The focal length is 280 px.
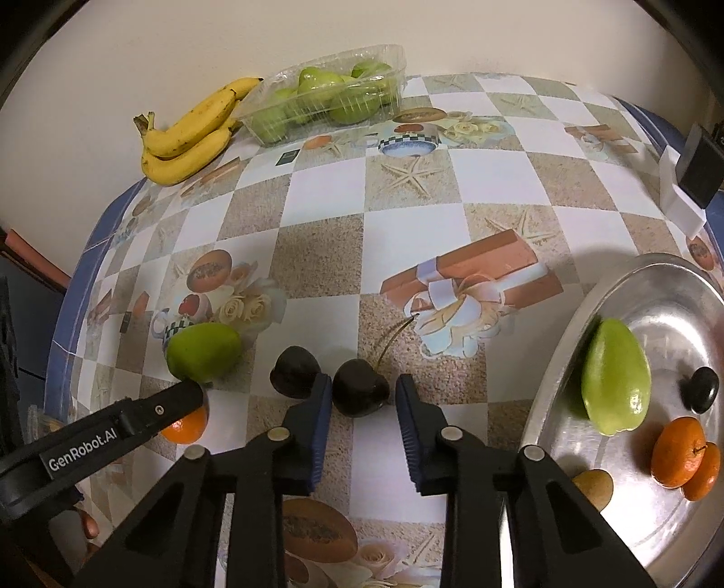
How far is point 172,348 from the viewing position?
0.140 metres

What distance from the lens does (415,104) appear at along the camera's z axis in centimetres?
22.8

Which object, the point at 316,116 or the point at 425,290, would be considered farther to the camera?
the point at 316,116

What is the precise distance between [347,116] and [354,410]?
10.15 inches

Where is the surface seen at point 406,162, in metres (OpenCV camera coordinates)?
(0.035, -0.114, 0.189)

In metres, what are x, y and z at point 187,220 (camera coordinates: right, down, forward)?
(-0.187, -0.097, 0.244)

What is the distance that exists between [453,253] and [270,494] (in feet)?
0.478

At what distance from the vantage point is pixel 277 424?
14.1cm

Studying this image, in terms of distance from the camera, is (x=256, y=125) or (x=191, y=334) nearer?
(x=191, y=334)

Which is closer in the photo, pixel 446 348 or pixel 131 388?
pixel 446 348

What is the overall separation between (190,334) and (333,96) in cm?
23.9

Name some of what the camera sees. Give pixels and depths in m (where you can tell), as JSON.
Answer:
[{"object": "brownish fruit", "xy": [593, 484]}, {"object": "metal plate", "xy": [667, 332]}, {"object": "green fruit", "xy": [615, 380]}, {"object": "dark cherry", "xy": [359, 391], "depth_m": 0.120}]

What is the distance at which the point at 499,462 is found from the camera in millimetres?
67

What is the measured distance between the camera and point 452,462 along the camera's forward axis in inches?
2.74

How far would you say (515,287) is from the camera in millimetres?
135

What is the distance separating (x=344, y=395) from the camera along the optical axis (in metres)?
0.122

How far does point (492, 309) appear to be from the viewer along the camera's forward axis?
0.134 m

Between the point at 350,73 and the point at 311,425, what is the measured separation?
14.07 inches
